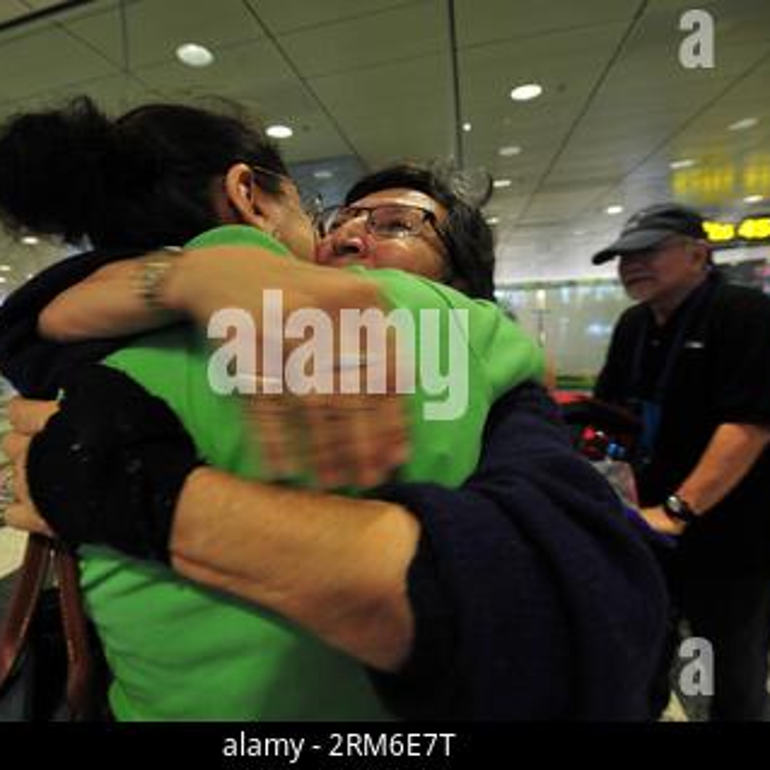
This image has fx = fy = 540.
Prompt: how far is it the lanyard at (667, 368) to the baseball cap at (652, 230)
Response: Approx. 27.3 cm

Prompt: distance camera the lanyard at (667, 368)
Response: Approx. 105.9 cm

